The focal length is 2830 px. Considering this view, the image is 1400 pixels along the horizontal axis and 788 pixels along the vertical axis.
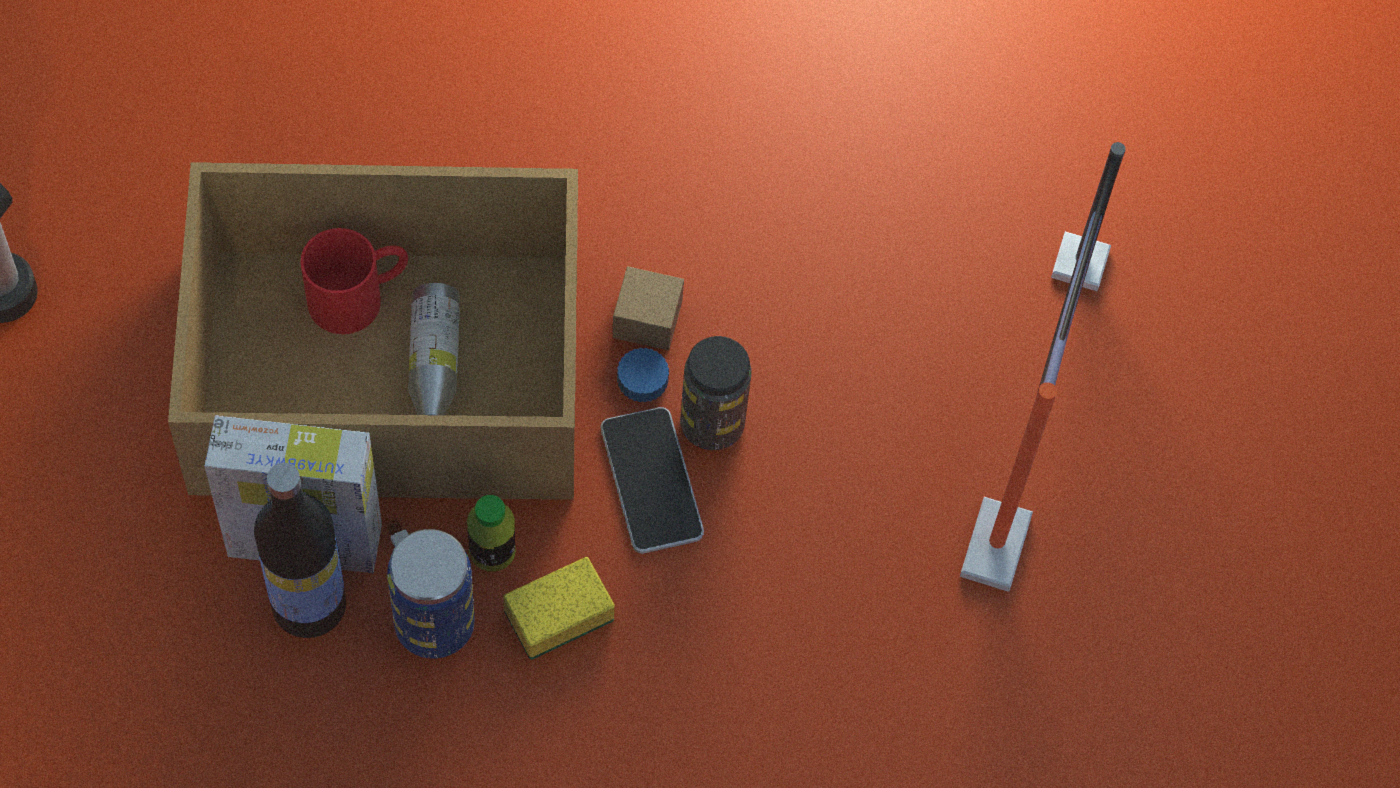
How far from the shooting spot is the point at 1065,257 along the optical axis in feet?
10.156

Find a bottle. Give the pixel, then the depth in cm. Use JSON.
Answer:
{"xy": [299, 557], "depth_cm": 270.0}

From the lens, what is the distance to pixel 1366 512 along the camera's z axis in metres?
2.987

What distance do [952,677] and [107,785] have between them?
85.3cm

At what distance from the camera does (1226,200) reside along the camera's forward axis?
3.156 metres

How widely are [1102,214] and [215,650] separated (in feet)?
3.319

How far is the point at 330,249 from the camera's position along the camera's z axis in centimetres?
301.1

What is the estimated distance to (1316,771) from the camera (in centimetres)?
285.2

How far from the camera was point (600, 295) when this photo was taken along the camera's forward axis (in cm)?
306.6

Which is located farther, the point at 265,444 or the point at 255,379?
the point at 255,379

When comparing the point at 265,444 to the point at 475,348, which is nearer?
the point at 265,444

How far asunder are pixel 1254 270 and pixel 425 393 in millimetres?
923

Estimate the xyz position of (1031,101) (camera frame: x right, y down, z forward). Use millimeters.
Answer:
(376, -332, 3204)

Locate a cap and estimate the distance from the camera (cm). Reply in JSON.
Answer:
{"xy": [642, 375], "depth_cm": 300.1}

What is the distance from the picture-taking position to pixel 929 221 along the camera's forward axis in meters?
3.126

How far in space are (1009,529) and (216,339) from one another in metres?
0.865

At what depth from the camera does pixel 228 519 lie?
282.1 centimetres

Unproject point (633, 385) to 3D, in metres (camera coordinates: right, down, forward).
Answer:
(-0.070, -0.009, 2.995)
